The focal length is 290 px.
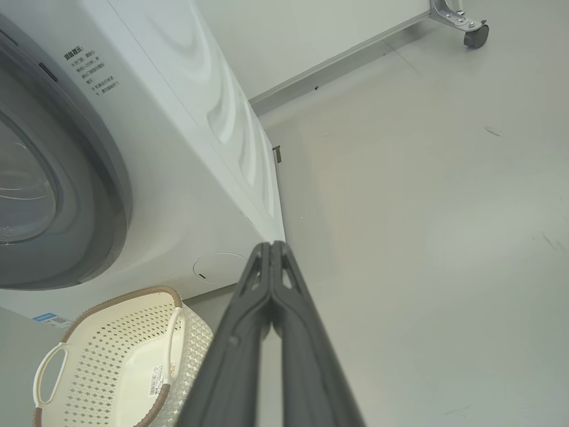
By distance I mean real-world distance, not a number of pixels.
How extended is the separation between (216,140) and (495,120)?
601 mm

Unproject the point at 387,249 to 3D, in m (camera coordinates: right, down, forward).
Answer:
(0.191, 0.066, 0.549)

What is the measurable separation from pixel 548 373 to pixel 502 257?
168mm

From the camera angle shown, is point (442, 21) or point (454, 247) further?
point (442, 21)

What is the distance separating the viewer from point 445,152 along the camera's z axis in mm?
636

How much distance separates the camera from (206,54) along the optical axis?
1.742 feet

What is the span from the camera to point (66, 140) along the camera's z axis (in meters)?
0.279

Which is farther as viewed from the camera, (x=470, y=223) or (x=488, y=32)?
(x=488, y=32)

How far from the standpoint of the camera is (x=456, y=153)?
0.625 metres

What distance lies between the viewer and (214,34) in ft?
2.569

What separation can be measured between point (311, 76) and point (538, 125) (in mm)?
667

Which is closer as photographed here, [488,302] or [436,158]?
[488,302]

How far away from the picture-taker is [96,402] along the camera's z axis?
1.753 ft

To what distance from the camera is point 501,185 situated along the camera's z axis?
540 mm

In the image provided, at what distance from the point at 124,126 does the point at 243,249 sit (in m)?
0.274

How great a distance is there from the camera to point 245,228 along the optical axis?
0.472m

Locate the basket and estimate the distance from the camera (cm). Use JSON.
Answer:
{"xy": [90, 356], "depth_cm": 56.0}

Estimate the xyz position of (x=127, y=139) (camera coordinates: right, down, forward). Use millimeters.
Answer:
(-184, -87, 333)
